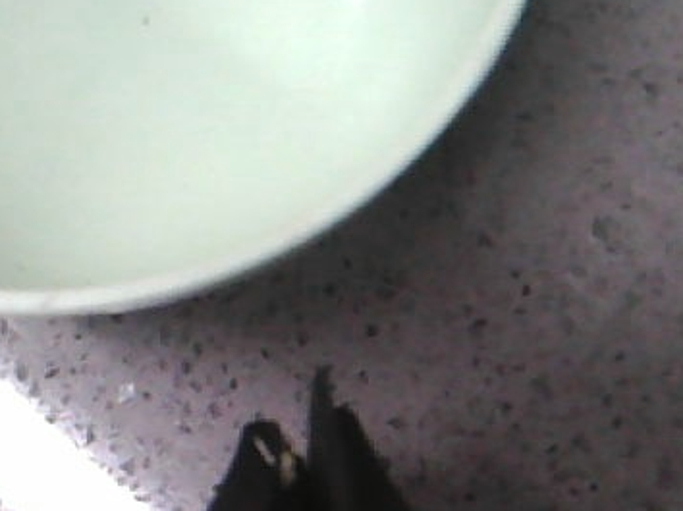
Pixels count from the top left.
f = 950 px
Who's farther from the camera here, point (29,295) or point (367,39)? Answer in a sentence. For point (29,295) versus point (367,39), the deeper object is point (367,39).
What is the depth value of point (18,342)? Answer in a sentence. Measured from the camera, point (18,342) is 16.9 centimetres away.
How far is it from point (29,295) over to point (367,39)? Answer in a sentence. Point (367,39) lies at a distance from point (29,295) of about 8.8 centimetres.
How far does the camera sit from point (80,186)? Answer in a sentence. The camera depth at point (80,186) is 16.8 centimetres.
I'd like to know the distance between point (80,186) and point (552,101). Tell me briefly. Straight-line distance, point (80,186) to point (552,101): 8.9 centimetres.
